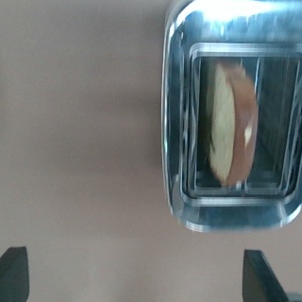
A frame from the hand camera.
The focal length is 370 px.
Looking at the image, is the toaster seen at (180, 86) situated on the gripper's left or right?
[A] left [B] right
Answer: B
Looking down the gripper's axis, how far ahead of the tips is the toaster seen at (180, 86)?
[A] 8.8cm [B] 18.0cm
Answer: B
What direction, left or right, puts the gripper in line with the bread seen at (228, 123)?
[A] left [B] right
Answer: B
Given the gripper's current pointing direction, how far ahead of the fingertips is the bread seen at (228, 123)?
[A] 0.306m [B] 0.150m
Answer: B
